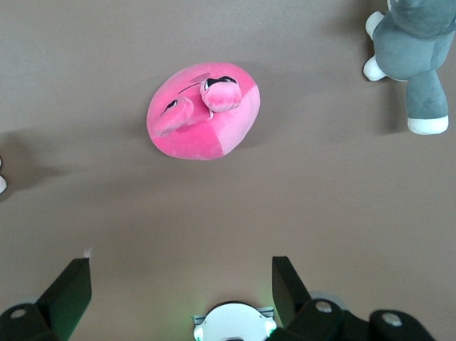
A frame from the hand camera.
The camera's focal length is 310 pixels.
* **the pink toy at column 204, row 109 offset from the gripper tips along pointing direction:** 263 millimeters.
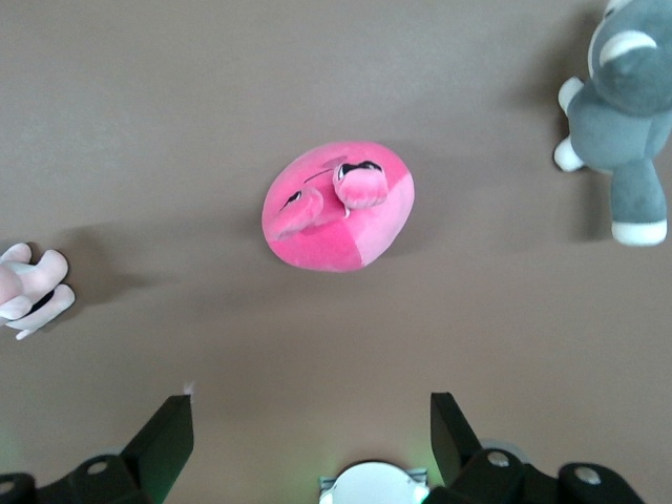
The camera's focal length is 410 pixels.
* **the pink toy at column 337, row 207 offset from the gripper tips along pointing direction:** 254 millimeters.
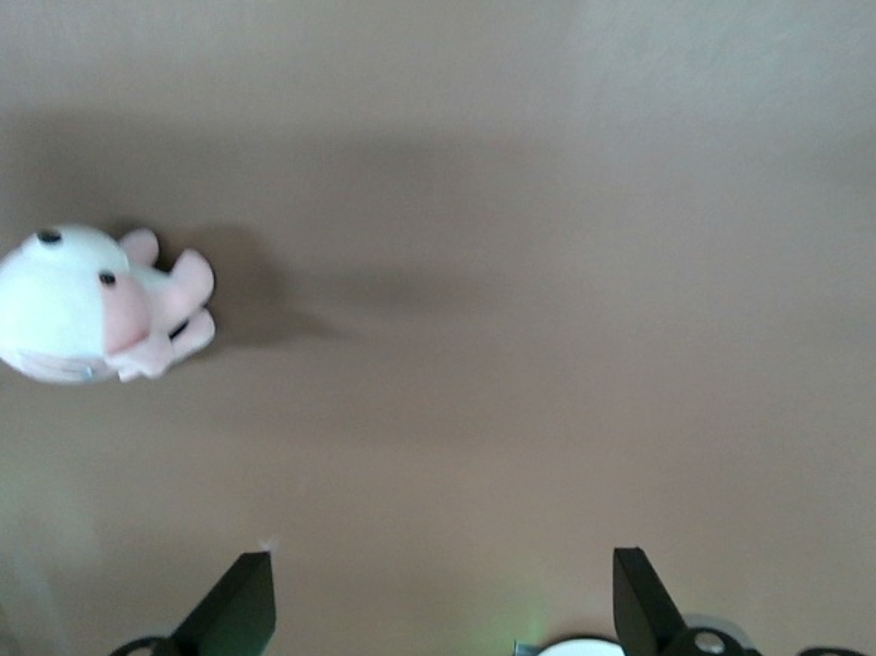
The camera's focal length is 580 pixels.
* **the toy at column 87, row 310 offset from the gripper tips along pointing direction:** 246 millimeters.
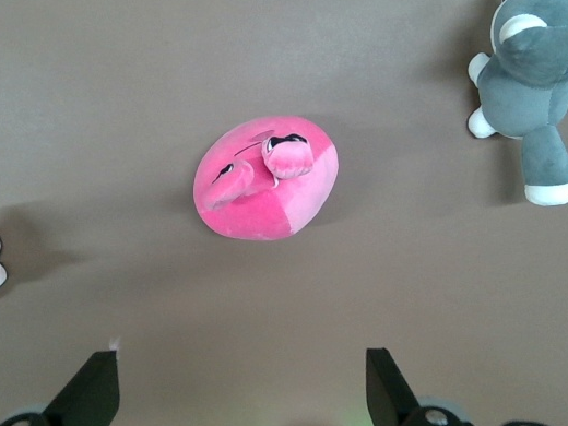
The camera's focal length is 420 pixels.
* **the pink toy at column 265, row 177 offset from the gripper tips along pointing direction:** 295 millimeters.
